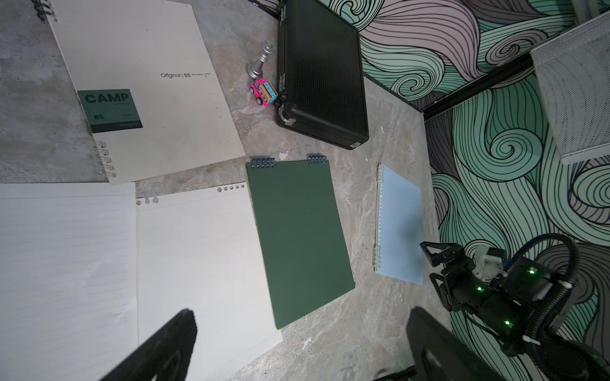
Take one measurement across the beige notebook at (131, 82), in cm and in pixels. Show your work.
Physical size ≈ 19.5 cm
Edges: (80, 102), (208, 55)
Size in the image = √((208 - 80)² + (102 - 55)²) = 136 px
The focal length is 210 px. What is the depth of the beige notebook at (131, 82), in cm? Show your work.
Depth = focal length · physical size / size in the image = 210 · 19.5 / 136 = 30.1 cm
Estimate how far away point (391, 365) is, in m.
0.456
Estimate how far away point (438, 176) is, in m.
0.768
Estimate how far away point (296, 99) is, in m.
0.387
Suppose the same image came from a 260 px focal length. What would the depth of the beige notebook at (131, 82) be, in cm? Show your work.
Depth = focal length · physical size / size in the image = 260 · 19.5 / 136 = 37.3 cm
